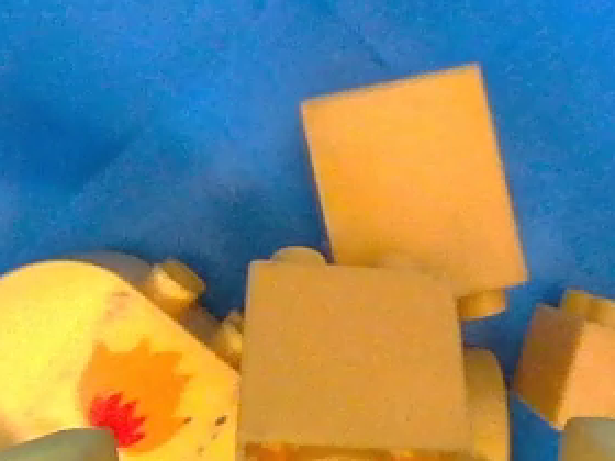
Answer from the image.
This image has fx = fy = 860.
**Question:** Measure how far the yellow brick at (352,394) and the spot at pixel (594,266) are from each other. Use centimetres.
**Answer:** around 8.1 centimetres

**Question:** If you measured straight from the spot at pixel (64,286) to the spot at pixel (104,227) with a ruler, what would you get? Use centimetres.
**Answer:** around 3.3 centimetres

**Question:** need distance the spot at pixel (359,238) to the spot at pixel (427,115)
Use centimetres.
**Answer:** around 2.4 centimetres

